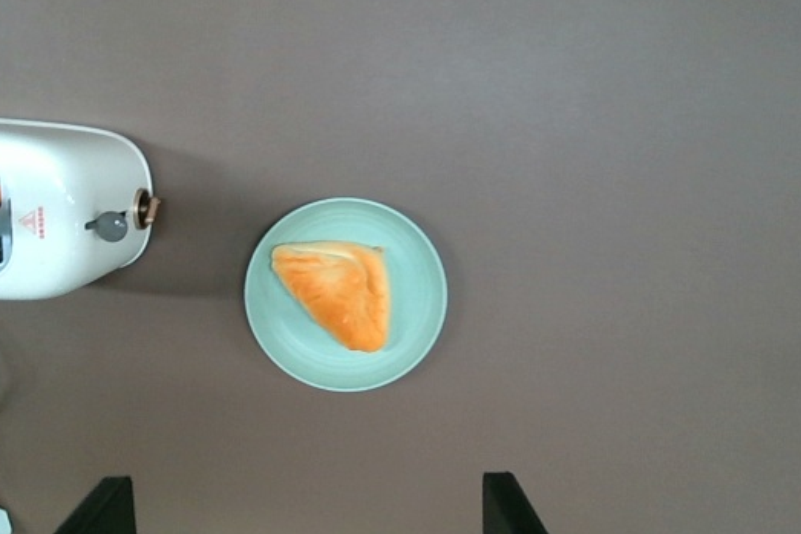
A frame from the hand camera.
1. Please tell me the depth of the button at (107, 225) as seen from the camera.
44.9 cm
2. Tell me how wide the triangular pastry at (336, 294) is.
9.3 cm
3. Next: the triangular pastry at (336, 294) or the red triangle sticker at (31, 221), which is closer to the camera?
The red triangle sticker
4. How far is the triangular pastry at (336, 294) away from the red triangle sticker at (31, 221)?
26.0 cm
